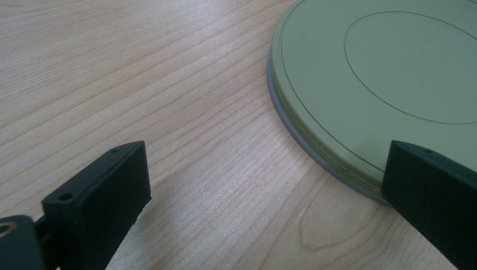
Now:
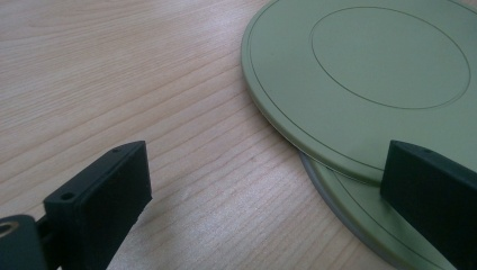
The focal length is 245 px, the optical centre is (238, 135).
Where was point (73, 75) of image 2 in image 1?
[57, 50]
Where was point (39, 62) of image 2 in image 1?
[21, 39]
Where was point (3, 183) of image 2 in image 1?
out of view
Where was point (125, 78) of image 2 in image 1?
[109, 50]
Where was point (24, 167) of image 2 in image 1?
[16, 133]
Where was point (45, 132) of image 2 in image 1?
[34, 102]
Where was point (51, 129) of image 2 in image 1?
[40, 100]
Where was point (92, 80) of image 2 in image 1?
[77, 54]
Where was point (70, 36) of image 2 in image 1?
[50, 14]
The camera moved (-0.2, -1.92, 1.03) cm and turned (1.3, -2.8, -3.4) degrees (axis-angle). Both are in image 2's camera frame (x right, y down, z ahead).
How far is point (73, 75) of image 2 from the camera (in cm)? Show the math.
Match in image 1: (57, 50)
Lens distortion: small
Without the rotation = (57, 50) rotated by (-1.3, 2.8, 3.4) degrees = (81, 49)
Disparity in y = 49 - 75 = -26 px
Pixels from centre = 49 - 135 = -86 px
Depth = (focal length * move down - pixels from centre * move ahead) / disparity = (245 * (-1.92) - (-86) * 1.03) / (-26) = (-470.4 - (-88.58)) / (-26) = -381.82 / (-26) = 14.7 cm
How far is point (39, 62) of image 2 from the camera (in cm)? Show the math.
Match in image 1: (21, 39)
Lens distortion: small
Without the rotation = (21, 39) rotated by (-1.3, 2.8, 3.4) degrees = (49, 37)
Disparity in y = 37 - 62 = -25 px
Pixels from centre = 37 - 135 = -98 px
Depth = (focal length * move down - pixels from centre * move ahead) / disparity = (245 * (-1.92) - (-98) * 1.03) / (-25) = (-470.4 - (-100.94)) / (-25) = -369.46 / (-25) = 14.8 cm
